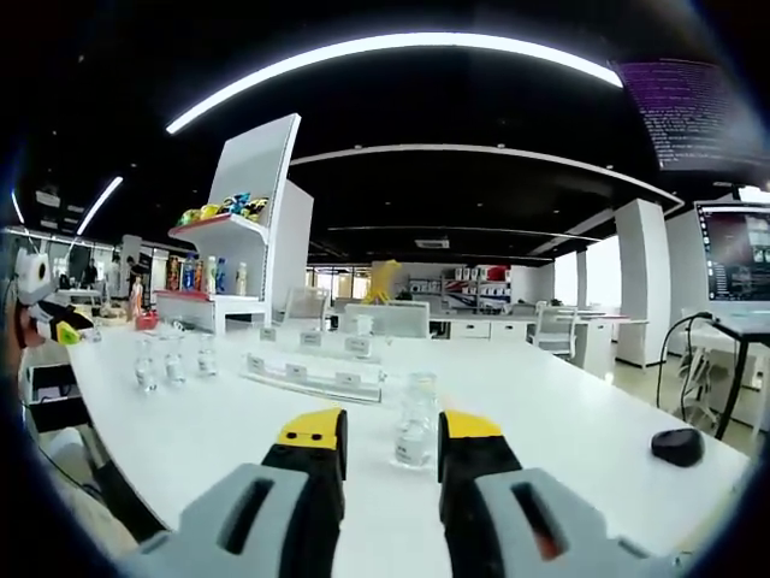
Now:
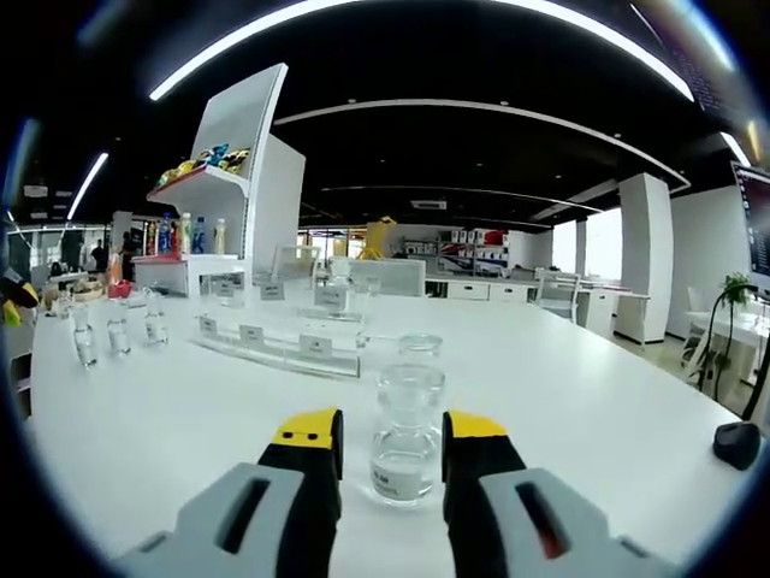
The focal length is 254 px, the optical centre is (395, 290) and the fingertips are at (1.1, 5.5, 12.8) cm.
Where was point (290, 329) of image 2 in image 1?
[322, 367]
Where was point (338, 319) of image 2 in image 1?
[361, 361]
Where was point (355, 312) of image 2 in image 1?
[373, 355]
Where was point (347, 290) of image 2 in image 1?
[370, 341]
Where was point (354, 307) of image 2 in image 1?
[373, 351]
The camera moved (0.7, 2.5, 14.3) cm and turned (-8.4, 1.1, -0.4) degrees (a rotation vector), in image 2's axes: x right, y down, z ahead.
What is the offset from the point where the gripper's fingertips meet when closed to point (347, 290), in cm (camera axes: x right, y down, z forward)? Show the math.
Same point in image 1: (370, 341)
Lens distortion: too large to triangulate
Depth: about 36.5 cm
Right of the camera: about -7.1 cm
Down from the camera: about 0.1 cm
From the fingertips = (right, down, depth) - fingertips = (-7.1, 0.1, 36.5) - (1.1, 5.5, 12.8) = (-8.2, -5.4, 23.7) cm
Is that point where the fingertips would close? no
